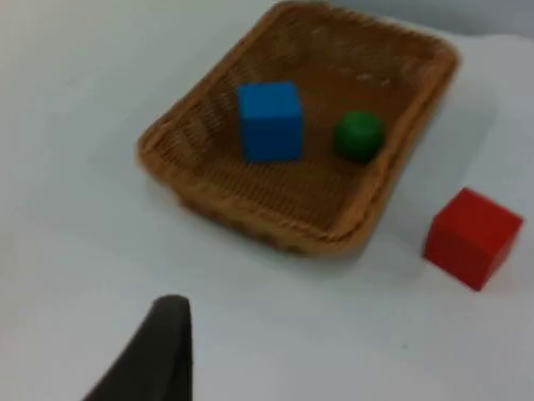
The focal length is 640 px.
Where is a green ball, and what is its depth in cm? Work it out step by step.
Pixel: (358, 134)
Edges: (353, 161), (364, 112)
Size in the image = √((364 − 353)² + (161 − 112)²) = 50 px
Actual size ≈ 4.3 cm
Distance from the camera = focal length × actual size ÷ size in the image = 640 × 4.3 ÷ 50 = 55.0 cm
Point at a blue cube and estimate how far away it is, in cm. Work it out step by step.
Pixel: (270, 120)
Edges: (270, 83), (270, 161)
Size in the image = 161 − 83 = 78 px
Actual size ≈ 6.8 cm
Distance from the camera = focal length × actual size ÷ size in the image = 640 × 6.8 ÷ 78 = 55.8 cm
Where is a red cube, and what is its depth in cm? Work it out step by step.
Pixel: (472, 238)
Edges: (447, 272), (493, 202)
Size in the image = √((493 − 447)² + (272 − 202)²) = 84 px
Actual size ≈ 6.3 cm
Distance from the camera = focal length × actual size ÷ size in the image = 640 × 6.3 ÷ 84 = 48.0 cm
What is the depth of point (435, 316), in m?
0.47
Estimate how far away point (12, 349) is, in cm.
45.4
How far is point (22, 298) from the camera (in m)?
0.48
